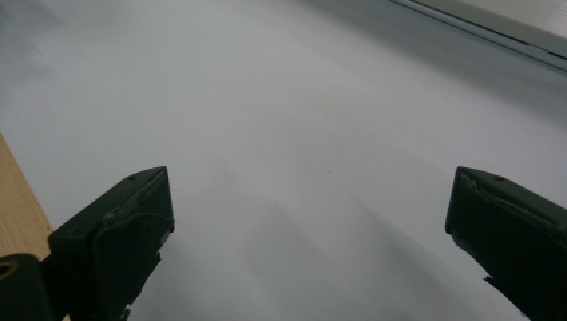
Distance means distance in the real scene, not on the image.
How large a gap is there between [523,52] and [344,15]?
0.110 meters

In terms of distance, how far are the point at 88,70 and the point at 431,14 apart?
23.3cm

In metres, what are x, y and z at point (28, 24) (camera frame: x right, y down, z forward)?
(-0.201, -0.108, 0.229)

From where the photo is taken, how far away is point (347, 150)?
0.146m

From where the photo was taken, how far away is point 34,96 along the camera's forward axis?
0.187 meters

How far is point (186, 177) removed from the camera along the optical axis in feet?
0.479

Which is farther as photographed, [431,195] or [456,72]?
[456,72]

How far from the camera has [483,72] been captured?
0.164 metres

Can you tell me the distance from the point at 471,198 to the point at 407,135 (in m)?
0.074

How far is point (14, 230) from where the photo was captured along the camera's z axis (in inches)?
5.51

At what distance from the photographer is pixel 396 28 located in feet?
0.623

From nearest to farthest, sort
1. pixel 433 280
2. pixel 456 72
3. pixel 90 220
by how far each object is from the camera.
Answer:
pixel 90 220
pixel 433 280
pixel 456 72

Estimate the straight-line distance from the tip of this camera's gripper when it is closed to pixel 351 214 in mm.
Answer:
31

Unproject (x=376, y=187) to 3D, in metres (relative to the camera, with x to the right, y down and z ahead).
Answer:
(0.043, 0.012, 0.134)

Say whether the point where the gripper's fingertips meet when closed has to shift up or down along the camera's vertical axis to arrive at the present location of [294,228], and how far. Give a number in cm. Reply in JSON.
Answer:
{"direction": "down", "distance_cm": 2.1}

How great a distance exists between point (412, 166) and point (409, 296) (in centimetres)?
5.8

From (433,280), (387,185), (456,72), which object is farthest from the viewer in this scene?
(456,72)

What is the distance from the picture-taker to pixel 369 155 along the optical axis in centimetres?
14.3

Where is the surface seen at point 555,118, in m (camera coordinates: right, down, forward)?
(0.137, -0.022, 0.145)

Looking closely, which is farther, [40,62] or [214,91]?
[40,62]

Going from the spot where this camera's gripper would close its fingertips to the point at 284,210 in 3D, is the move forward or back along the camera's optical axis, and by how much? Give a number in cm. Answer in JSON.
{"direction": "forward", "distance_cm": 2.0}

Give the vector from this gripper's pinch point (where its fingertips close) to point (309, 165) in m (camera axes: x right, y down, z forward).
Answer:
(0.004, -0.006, 0.031)

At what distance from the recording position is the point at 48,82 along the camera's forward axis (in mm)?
194

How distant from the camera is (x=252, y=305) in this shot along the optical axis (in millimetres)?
113

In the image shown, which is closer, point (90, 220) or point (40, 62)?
point (90, 220)

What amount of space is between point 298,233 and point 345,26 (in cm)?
14.6
